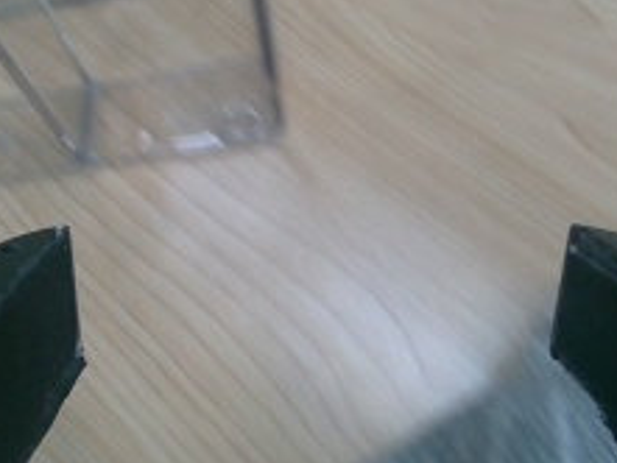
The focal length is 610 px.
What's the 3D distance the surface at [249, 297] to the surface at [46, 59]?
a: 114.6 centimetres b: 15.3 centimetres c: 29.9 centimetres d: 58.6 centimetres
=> b
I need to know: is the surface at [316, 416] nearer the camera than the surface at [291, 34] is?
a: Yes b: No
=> a
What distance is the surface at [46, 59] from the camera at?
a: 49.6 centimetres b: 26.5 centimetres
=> b
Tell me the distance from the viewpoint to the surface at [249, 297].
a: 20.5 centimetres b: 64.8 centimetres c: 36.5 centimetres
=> a
